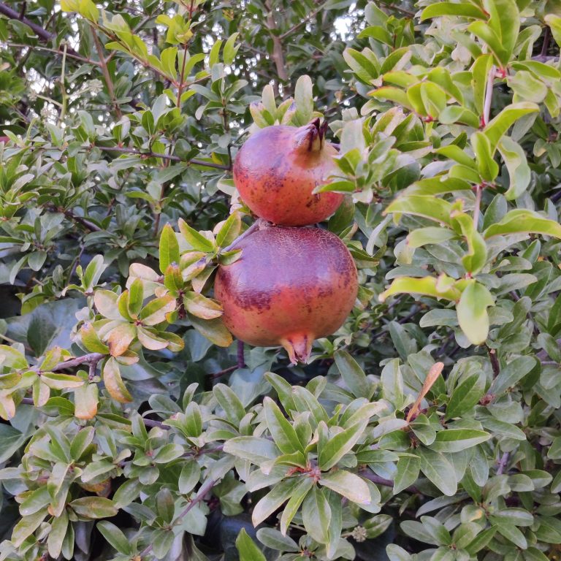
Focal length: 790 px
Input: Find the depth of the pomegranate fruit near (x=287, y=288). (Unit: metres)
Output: ~0.468 metres.
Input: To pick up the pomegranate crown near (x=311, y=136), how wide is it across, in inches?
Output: ~0.7 inches.
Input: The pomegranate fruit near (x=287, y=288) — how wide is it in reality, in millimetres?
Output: ~84 millimetres.
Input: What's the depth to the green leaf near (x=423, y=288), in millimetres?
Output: ~382 millimetres.
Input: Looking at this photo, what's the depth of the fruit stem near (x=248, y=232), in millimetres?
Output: ~519 millimetres.
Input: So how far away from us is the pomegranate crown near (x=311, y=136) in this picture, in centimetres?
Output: ~46.6 centimetres.
